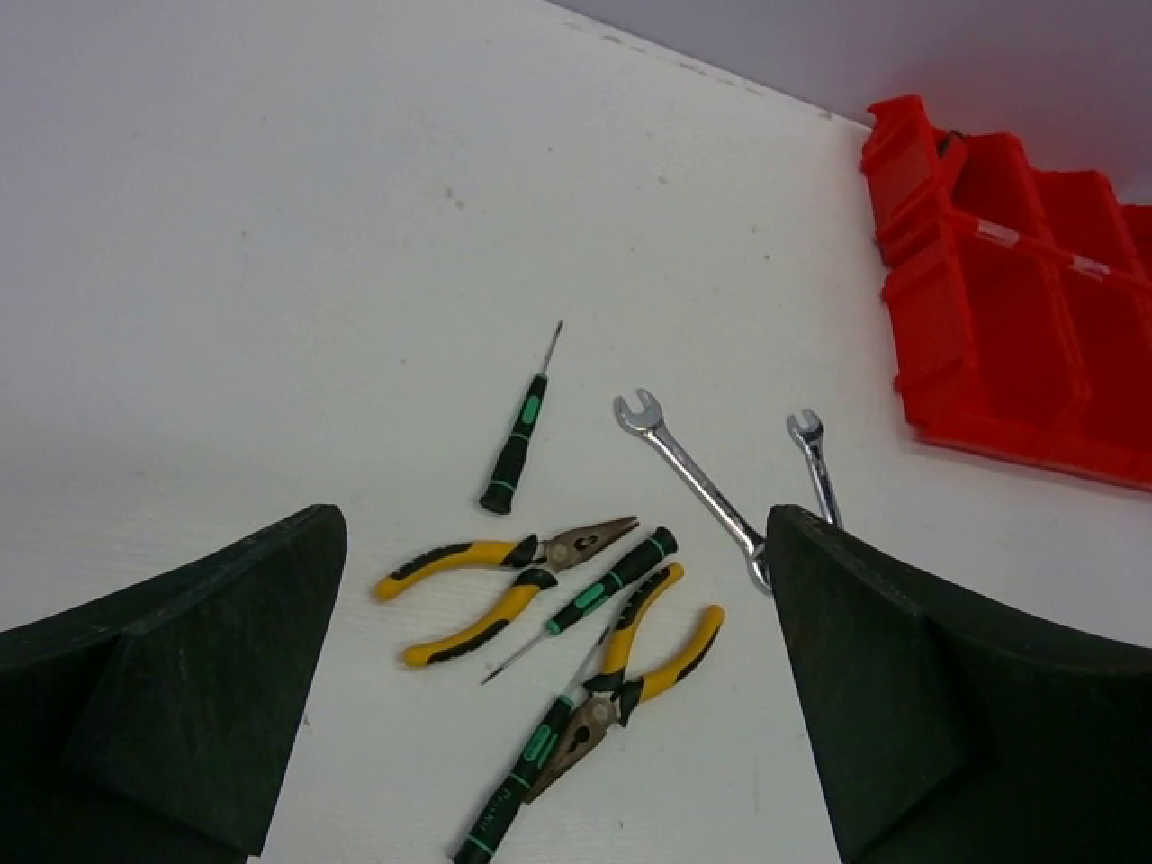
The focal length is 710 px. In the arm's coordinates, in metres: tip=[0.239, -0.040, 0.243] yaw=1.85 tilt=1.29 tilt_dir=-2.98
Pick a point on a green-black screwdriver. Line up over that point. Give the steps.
Green-black screwdriver: pixel (515, 440)
Going straight down, the gripper lands at: (398, 644)
Gap right in the image: about 0.059 m
Gap up in the image: about 0.123 m
Image right, in the arm's axes = (cos(yaw), sin(yaw)) = (cos(1.85), sin(1.85)) = (-0.276, 0.961)
Image up, in the arm's axes = (-sin(yaw), cos(yaw)) = (-0.961, -0.276)
Move = gap right * image right + gap up * image up = 0.059 * (-0.276, 0.961) + 0.123 * (-0.961, -0.276) = (-0.134, 0.023) m
Goal = tip + move = (0.239, -0.040) + (-0.134, 0.023) = (0.105, -0.017) m
Distance to move = sqrt((-0.134)^2 + 0.023^2) = 0.136 m
Lined up already (within 0.02 m)? 0.136 >= 0.02, so no
